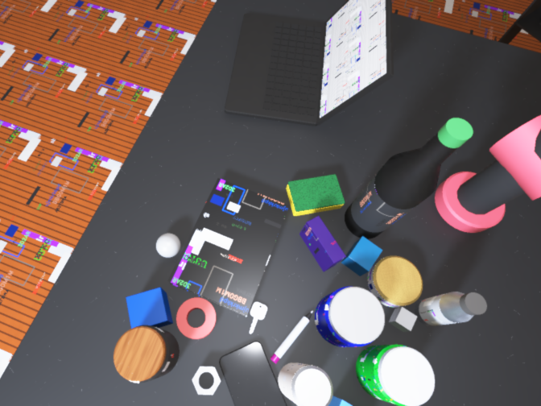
The vector from the jar seen at (349, 317) to the can seen at (306, 384) has a length of 12.2 centimetres.
The spot at pixel (177, 261) appears at a camera distance of 59.9 centimetres.
Going straight from the block seen at (361, 256) to the spot at pixel (487, 143) covers 41.5 centimetres.
The depth at the jar seen at (349, 317) is 52.8 centimetres.
The distance between the lens and the can seen at (306, 384) is 45.0 centimetres.
The spot at pixel (15, 106) appears at a camera distance of 139.8 centimetres.
The distance from the camera to the block seen at (361, 256) comes out to 62.1 centimetres.
